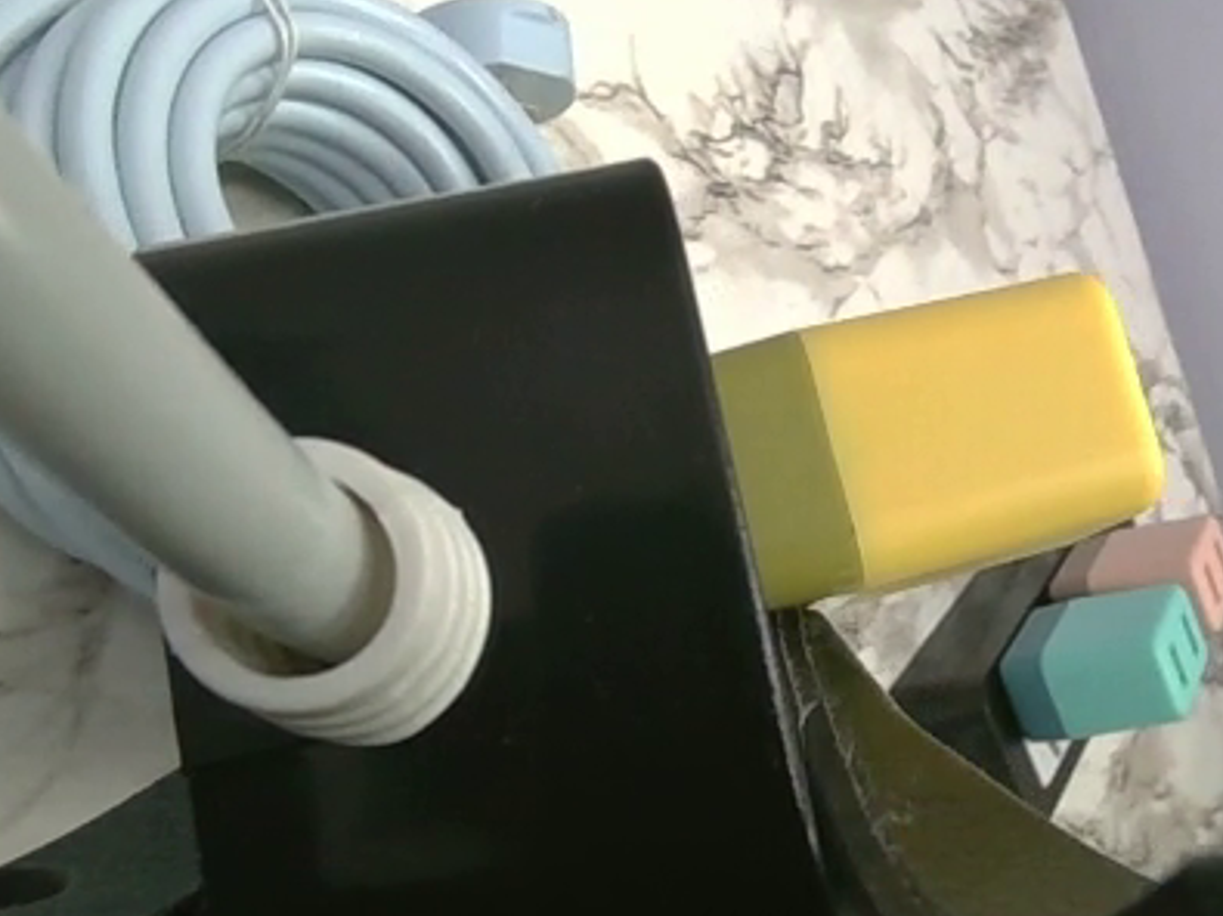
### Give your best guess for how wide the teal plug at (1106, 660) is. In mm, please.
39 mm.

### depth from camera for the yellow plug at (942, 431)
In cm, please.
13.1 cm.

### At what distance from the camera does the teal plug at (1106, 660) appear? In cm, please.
35.5 cm.

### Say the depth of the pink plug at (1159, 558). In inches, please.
15.7 in.

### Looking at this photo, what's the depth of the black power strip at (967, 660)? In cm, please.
38.3 cm.

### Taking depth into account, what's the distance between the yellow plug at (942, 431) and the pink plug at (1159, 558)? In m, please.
0.294 m.

